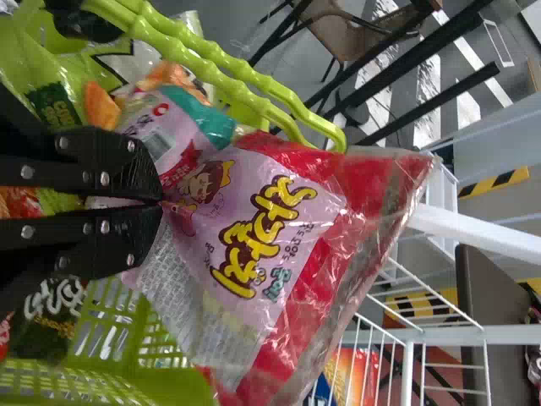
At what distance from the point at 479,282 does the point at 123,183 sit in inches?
46.28

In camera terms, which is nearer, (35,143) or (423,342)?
(35,143)

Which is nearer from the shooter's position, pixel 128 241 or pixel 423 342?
pixel 128 241

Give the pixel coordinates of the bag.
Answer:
(254, 228)

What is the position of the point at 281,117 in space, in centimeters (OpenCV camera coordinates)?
(0.4, -5.2, 20.5)

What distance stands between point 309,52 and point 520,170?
4.720 feet

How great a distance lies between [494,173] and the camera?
1.771 m

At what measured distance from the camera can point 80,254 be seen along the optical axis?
0.118 meters

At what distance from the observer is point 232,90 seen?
7.49 inches

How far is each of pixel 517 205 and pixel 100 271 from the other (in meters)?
1.931

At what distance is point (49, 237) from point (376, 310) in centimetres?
196.6

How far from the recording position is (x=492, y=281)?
43.07 inches

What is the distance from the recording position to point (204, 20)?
1.757m

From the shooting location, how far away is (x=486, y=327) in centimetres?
37.5

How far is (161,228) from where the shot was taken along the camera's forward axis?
16.8 cm

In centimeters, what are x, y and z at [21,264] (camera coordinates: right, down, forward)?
(-7.7, 1.9, 10.0)

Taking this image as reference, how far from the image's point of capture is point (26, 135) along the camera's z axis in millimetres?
101

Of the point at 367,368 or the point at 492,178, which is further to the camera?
the point at 492,178
